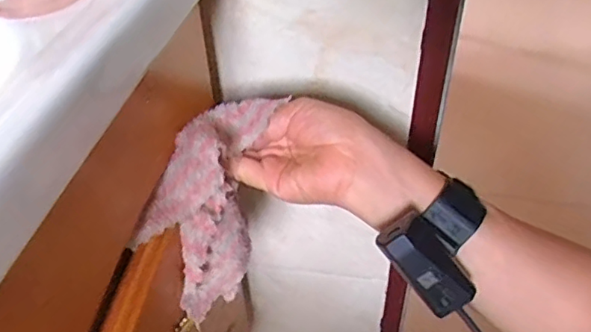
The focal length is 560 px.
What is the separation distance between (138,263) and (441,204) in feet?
0.690

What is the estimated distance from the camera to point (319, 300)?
2.371ft

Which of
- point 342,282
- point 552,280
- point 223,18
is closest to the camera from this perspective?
point 552,280

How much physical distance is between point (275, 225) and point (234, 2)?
273 millimetres

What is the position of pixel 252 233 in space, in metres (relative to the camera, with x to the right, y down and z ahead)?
(-0.051, 0.082, 0.671)

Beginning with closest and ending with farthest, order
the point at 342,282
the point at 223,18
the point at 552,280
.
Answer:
the point at 552,280 < the point at 223,18 < the point at 342,282

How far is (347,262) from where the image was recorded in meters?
0.661

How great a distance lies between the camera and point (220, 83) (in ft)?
1.725

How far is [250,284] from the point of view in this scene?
718 millimetres

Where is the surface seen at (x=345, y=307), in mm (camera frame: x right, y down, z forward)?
(66, 188, 729)

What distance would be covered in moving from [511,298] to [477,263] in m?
0.036

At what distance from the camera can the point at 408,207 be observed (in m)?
0.388

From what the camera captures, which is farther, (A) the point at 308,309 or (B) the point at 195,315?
(A) the point at 308,309

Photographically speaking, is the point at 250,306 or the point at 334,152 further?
the point at 250,306

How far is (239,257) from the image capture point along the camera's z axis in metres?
0.432

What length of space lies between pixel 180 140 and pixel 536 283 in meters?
0.269

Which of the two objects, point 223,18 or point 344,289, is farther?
point 344,289

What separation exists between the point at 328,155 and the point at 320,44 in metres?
0.144

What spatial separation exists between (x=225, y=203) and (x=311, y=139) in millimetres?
79

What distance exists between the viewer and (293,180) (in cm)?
40.7

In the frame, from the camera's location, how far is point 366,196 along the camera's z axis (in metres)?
0.392

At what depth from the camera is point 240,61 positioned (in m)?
0.508

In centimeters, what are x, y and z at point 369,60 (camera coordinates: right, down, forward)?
(6.4, -9.1, 49.5)
